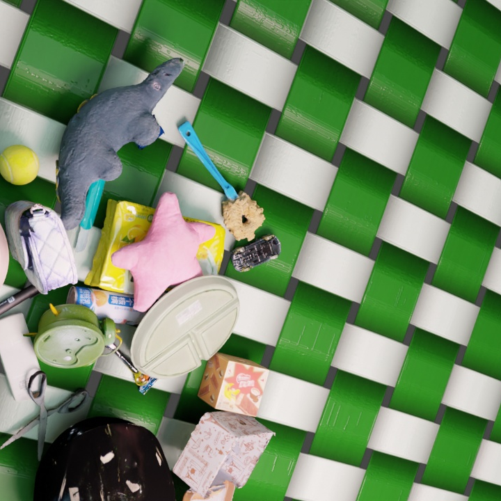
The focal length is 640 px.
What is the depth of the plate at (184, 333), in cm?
113.7
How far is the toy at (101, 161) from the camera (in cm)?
105.3
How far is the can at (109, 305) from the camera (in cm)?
112.1
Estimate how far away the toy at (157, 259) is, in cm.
107.2
